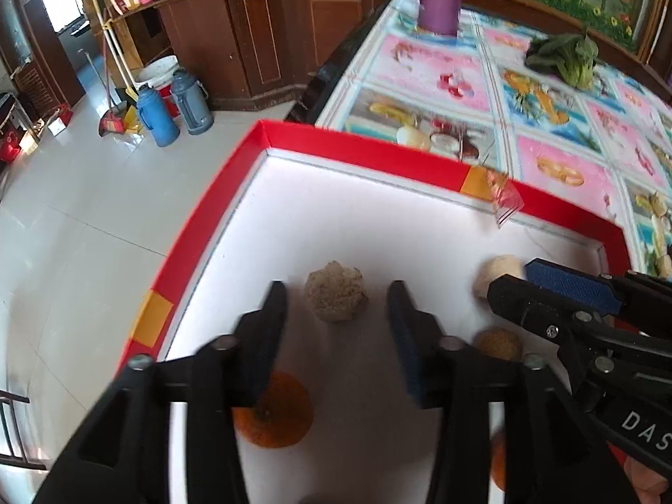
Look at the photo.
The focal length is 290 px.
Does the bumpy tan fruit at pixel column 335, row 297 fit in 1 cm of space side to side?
nope
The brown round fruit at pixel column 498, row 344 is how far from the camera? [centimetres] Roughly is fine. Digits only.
10
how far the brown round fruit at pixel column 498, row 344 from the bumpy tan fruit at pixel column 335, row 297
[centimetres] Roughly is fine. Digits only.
7
